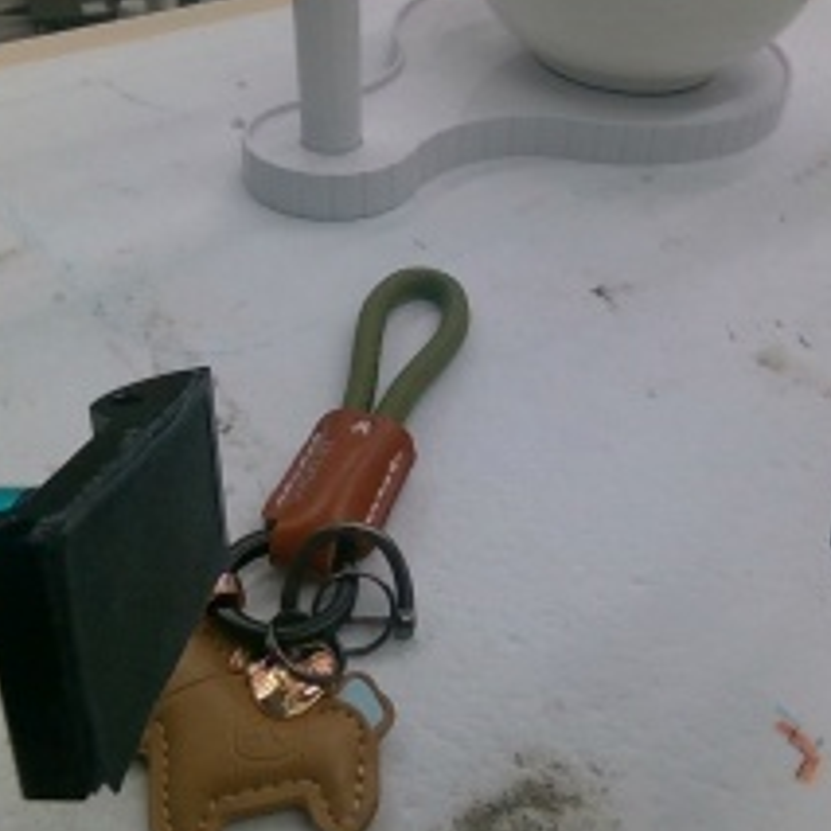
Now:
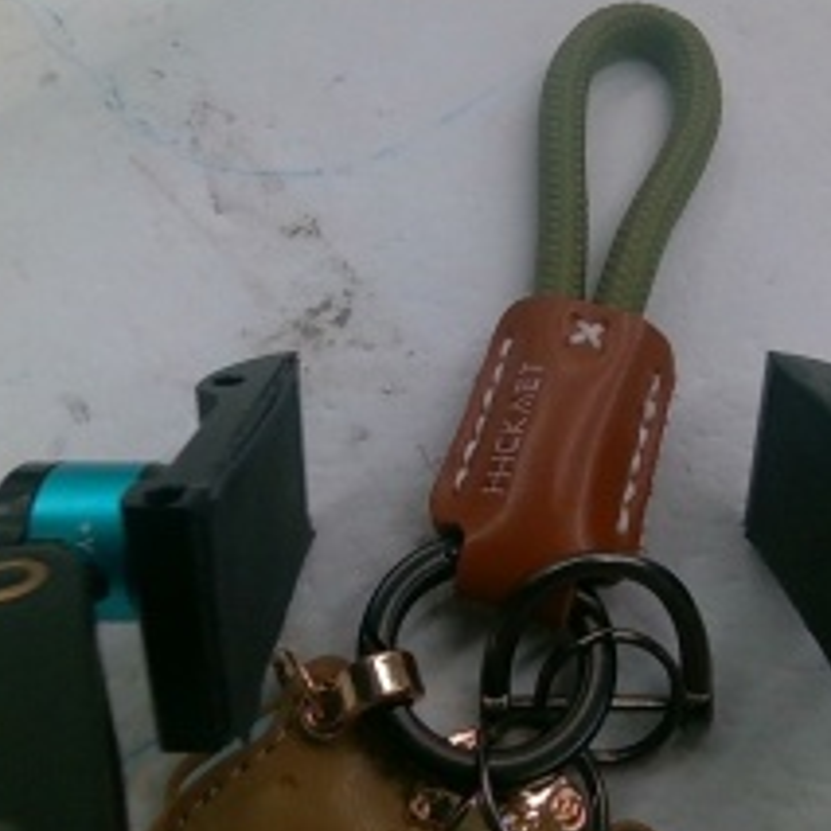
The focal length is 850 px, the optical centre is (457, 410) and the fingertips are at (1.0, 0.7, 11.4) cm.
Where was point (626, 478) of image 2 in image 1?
[373, 500]
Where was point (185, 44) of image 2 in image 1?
[147, 282]
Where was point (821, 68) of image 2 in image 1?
[537, 307]
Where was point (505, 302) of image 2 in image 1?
[320, 416]
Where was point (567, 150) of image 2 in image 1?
[369, 341]
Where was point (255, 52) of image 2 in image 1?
[191, 288]
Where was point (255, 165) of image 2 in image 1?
[183, 348]
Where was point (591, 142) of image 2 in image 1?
[387, 340]
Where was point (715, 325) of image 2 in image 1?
[453, 439]
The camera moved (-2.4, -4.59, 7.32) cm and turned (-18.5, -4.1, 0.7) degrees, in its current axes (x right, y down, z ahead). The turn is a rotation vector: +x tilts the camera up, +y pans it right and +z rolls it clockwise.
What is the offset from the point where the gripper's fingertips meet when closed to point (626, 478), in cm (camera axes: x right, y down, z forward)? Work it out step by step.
Same point in image 1: (373, 500)
Lens distortion: small
Without the rotation = (373, 500) rotated by (18.5, 4.1, -0.7) degrees = (433, 223)
Disparity in y = 223 - 478 = -255 px
Pixels from centre = 223 - 410 = -187 px
Depth = (focal length * move down - pixels from centre * move ahead) / disparity = (850 * (-4.59) - (-187) * 7.32) / (-255) = (-3901.5 - (-1368.84)) / (-255) = -2532.66 / (-255) = 9.9 cm
Right of the camera = (x - centre x) * depth / focal length = (626 - 457) * 9.9 / 850 = 2.0 cm
Down from the camera = (y - centre y) * depth / focal length = (478 - 410) * 9.9 / 850 = 0.8 cm
Offset = (right, down, depth) - fingertips = (2.0, 0.8, 9.9) - (1.0, 0.7, 11.4) = (1.0, 0.1, -1.5) cm
Is that point where the fingertips would close? yes
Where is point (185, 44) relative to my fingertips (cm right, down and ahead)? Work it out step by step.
Same point in image 1: (147, 282)
Lens distortion: small
Without the rotation = (147, 282) rotated by (18.5, 4.1, -0.7) degrees = (182, -13)
Disparity in y = -13 - 44 = -57 px
Pixels from centre = -13 - 410 = -423 px
Depth = (focal length * move down - pixels from centre * move ahead) / disparity = (850 * (-4.59) - (-423) * 7.32) / (-57) = (-3901.5 - (-3096.36)) / (-57) = -805.14 / (-57) = 14.1 cm
Right of the camera = (x - centre x) * depth / focal length = (185 - 457) * 14.1 / 850 = -4.5 cm
Down from the camera = (y - centre y) * depth / focal length = (44 - 410) * 14.1 / 850 = -6.1 cm
Offset = (right, down, depth) - fingertips = (-4.5, -6.1, 14.1) - (1.0, 0.7, 11.4) = (-5.5, -6.8, 2.7) cm
Is that point where the fingertips would close? no
